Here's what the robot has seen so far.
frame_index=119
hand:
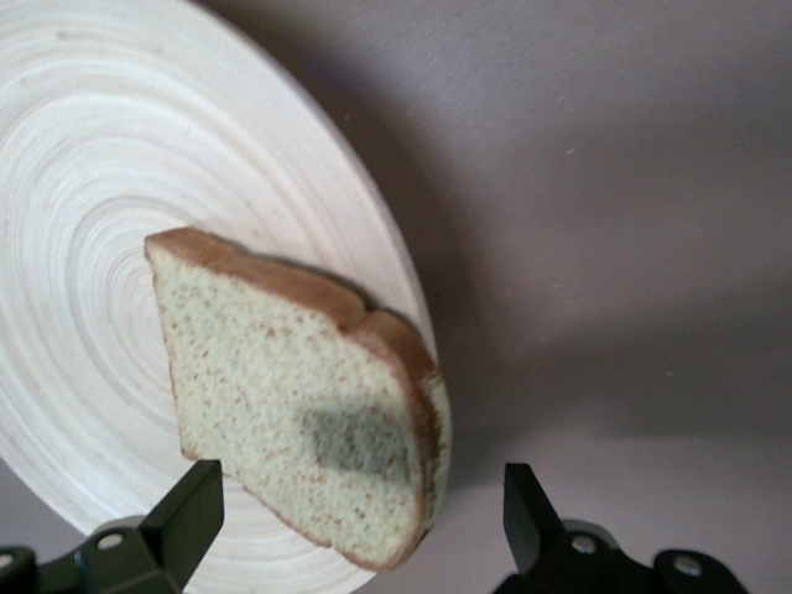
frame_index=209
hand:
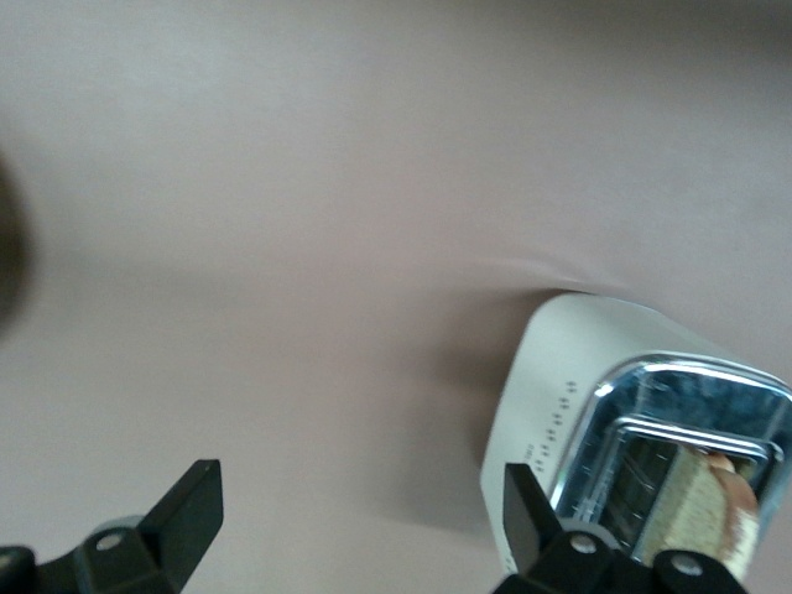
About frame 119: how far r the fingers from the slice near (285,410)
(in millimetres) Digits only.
40
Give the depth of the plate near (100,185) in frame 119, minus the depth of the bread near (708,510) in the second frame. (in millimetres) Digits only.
-81
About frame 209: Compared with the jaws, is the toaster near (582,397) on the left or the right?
right
